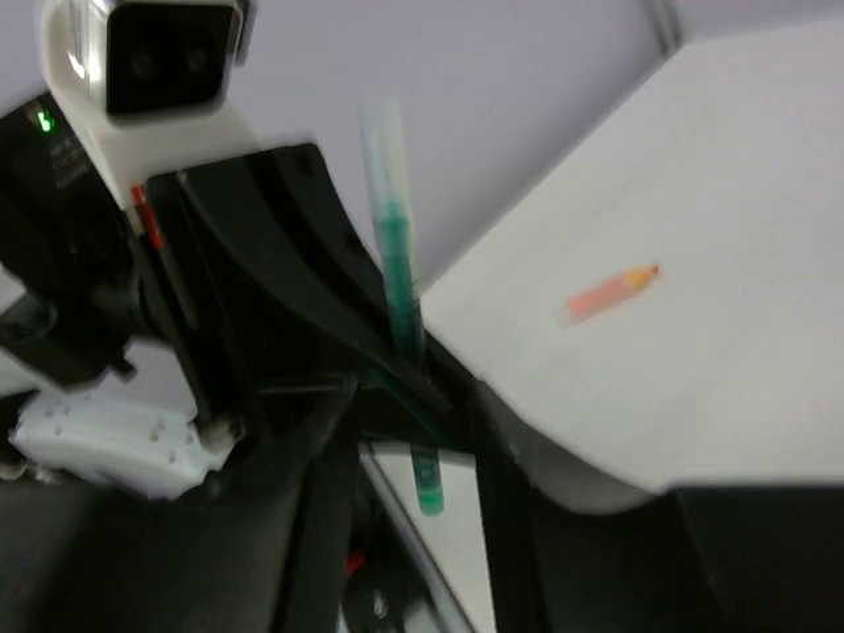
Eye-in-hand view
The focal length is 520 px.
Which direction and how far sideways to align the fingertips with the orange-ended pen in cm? right 19.6 cm
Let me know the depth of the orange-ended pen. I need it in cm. 46.8 cm
